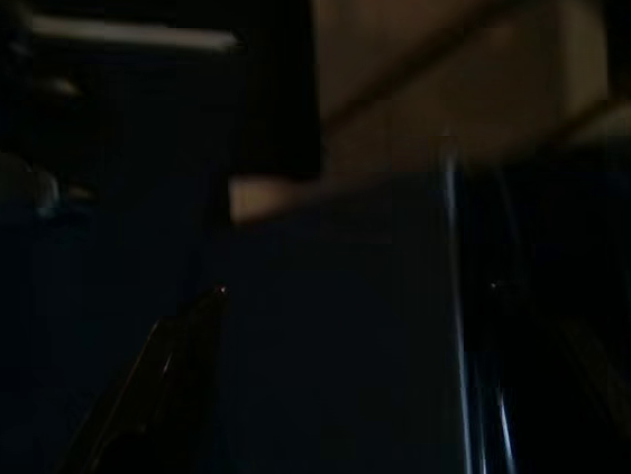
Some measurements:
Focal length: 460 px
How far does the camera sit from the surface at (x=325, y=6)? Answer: 841 millimetres
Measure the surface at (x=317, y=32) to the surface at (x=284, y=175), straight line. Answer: 274 millimetres
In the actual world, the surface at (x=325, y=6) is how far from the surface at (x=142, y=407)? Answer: 899 millimetres
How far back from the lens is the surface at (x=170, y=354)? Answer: 80 millimetres
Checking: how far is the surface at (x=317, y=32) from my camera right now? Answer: 830 millimetres
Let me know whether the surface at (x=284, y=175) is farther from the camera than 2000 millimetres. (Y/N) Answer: N
